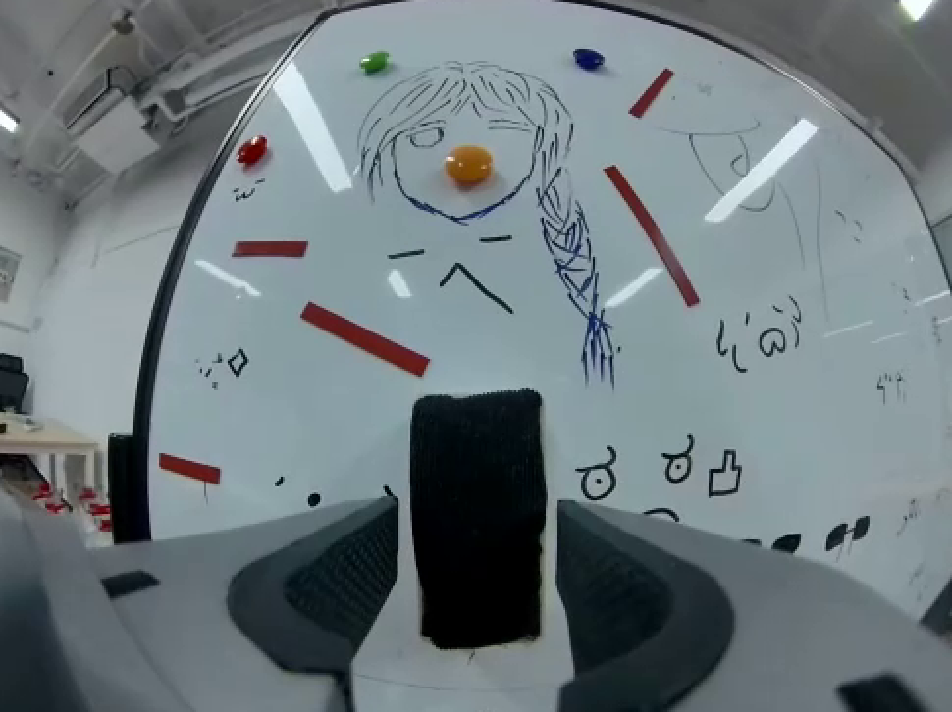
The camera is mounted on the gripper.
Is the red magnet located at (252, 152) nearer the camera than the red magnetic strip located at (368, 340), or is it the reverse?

The red magnetic strip.

